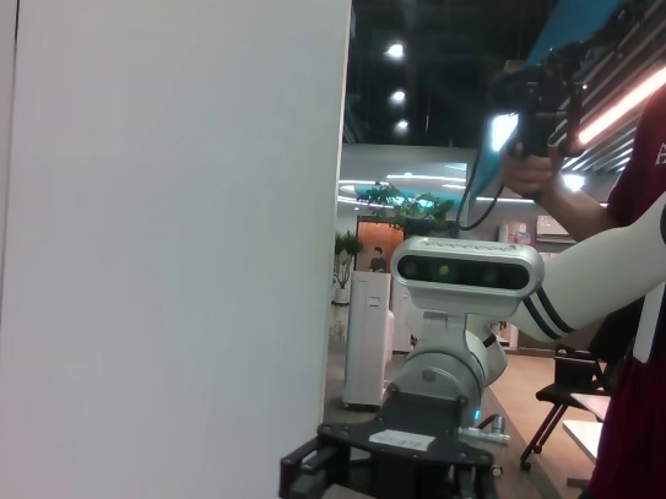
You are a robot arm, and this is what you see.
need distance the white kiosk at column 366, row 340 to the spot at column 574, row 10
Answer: about 2125 mm
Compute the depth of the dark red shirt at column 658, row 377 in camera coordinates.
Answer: about 848 mm
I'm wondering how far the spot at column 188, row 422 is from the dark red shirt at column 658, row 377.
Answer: about 526 mm
